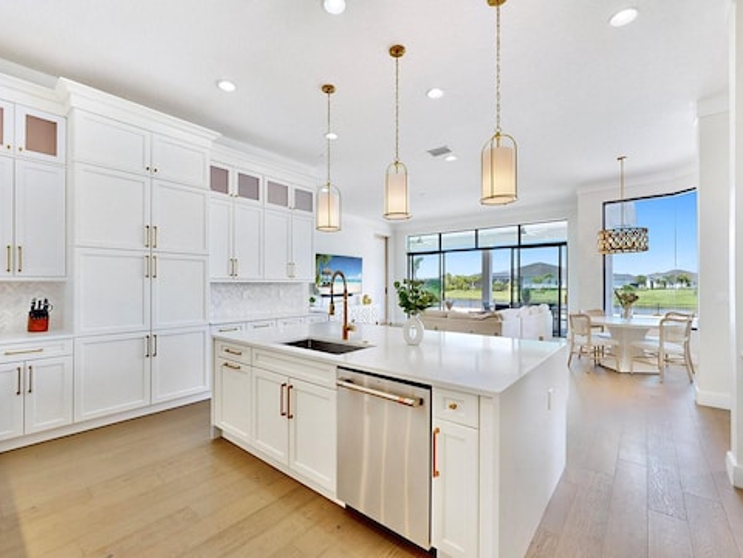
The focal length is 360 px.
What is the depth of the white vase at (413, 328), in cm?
244.3
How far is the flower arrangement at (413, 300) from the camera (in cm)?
256.8
